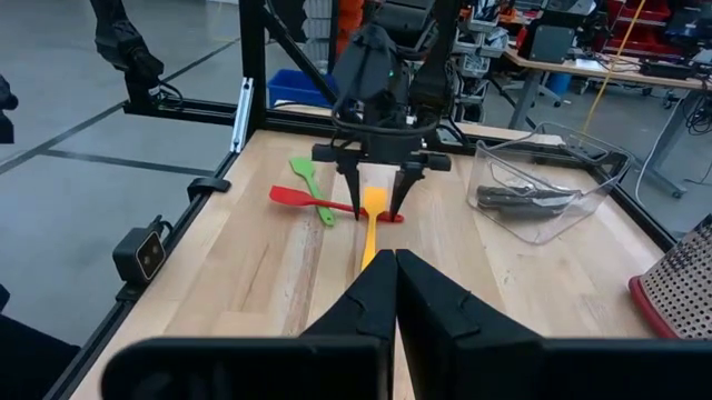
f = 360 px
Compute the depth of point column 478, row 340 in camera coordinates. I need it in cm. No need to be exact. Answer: approx. 6 cm
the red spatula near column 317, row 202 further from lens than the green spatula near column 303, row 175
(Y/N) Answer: N
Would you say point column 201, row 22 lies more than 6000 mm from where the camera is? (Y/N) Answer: N
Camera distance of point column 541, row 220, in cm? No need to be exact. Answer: approx. 60 cm
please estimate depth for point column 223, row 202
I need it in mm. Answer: approx. 546 mm
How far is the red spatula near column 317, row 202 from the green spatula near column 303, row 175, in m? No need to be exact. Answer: approx. 0.10 m
